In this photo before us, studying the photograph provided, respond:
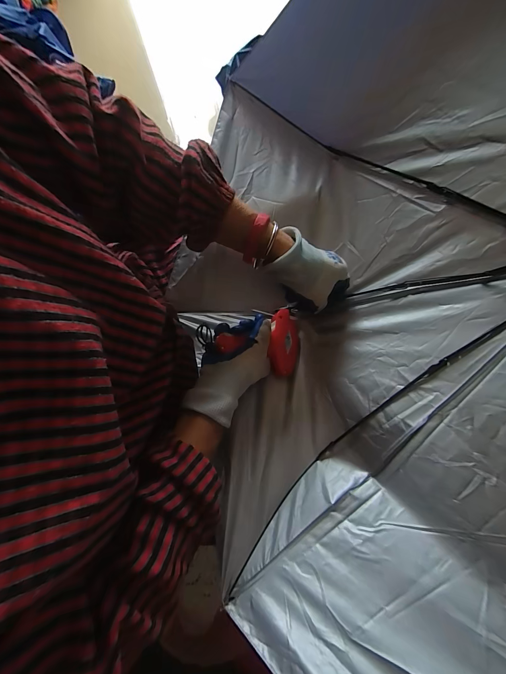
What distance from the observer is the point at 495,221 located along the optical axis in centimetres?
31.3

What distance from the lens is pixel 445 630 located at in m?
0.22

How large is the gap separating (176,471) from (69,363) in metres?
0.14

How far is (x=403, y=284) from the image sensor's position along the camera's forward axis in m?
0.35

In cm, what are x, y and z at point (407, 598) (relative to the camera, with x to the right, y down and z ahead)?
(13.4, 22.7, 24.0)

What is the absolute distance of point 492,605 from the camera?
8.79 inches

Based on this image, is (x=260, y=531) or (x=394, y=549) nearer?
(x=394, y=549)

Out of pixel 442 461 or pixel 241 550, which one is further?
pixel 241 550

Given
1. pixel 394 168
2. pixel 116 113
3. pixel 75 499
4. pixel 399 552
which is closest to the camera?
pixel 75 499

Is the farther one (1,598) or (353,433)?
(353,433)

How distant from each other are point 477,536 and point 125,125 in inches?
18.57

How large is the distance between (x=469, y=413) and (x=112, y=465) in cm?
32.7

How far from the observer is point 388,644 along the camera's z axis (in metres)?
0.22

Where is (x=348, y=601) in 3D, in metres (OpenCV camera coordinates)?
(0.086, 0.238, 0.249)

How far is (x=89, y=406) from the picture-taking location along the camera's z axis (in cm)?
18.0

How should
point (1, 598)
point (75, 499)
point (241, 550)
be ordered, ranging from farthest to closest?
point (241, 550) > point (75, 499) > point (1, 598)

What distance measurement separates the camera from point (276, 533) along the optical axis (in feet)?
1.01

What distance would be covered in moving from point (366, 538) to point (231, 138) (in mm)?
540

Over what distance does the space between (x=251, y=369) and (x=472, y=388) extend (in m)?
0.23

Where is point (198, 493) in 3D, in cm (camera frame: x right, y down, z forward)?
(-5.1, 14.5, 25.8)

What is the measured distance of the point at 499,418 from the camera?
26.8 cm

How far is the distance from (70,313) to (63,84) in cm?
17.1

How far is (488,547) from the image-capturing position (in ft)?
0.79
